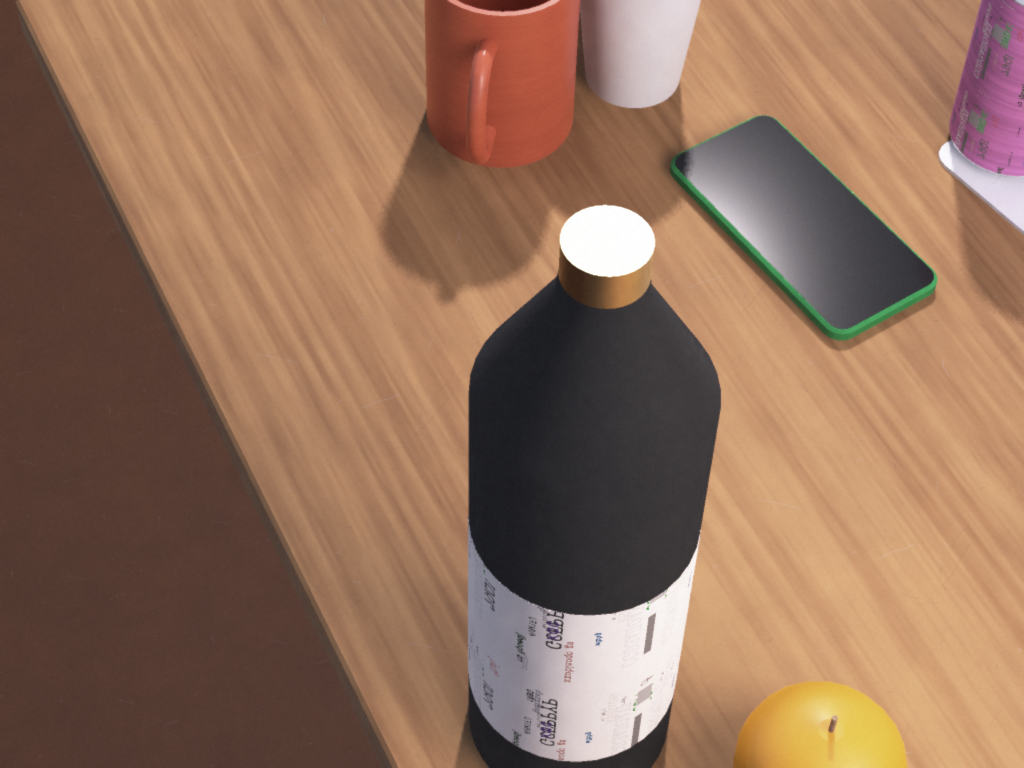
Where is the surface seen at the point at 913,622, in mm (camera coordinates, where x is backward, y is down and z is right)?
(-918, 108, 183)

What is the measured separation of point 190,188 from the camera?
107.4cm

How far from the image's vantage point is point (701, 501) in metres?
0.724

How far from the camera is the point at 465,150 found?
3.554 feet

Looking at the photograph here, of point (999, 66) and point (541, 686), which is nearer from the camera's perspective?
point (541, 686)

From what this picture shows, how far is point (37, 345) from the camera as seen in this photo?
220.4 cm

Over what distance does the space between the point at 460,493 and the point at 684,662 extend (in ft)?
0.446

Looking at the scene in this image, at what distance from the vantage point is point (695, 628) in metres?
0.914

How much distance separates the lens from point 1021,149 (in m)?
1.064

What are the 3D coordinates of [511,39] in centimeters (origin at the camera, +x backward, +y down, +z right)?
(-101.4, -17.3, 0.0)

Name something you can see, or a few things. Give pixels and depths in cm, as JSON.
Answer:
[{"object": "mug", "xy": [500, 77], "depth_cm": 103.5}, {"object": "bottle", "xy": [585, 508], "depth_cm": 68.2}]

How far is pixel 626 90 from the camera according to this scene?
43.49 inches

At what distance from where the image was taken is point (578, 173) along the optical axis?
1.086 meters

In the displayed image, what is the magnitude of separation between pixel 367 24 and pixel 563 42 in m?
0.164

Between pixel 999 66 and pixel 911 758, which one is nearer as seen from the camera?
pixel 911 758

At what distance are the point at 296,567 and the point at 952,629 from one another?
30.1cm

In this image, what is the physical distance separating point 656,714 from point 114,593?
4.172 feet

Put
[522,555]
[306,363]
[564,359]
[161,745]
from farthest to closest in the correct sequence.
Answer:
[161,745] > [306,363] > [522,555] > [564,359]
